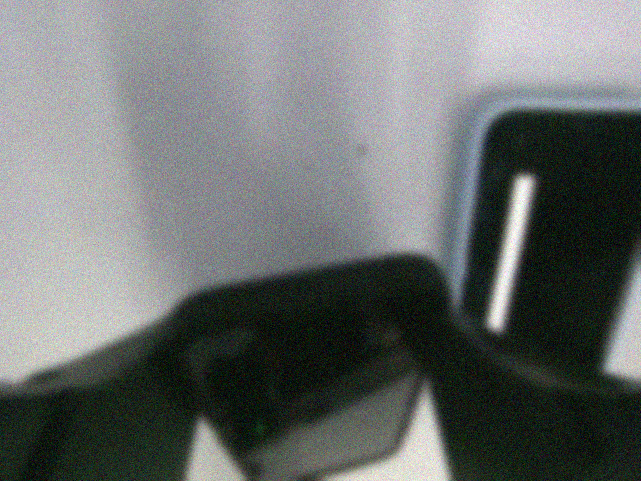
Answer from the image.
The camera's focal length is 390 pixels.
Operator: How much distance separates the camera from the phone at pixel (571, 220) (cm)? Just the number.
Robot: 14.9
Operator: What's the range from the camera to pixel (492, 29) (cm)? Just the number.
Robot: 13.6
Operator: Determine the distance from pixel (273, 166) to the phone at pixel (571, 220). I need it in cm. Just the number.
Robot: 11.7
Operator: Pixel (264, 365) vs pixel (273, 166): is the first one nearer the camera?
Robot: yep
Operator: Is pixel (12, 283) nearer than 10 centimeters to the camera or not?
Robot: nope
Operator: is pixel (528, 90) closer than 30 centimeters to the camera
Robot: yep
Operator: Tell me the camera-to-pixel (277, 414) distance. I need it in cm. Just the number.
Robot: 12.7
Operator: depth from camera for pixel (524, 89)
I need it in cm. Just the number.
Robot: 14.3
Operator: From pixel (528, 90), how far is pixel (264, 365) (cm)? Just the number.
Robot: 13.3
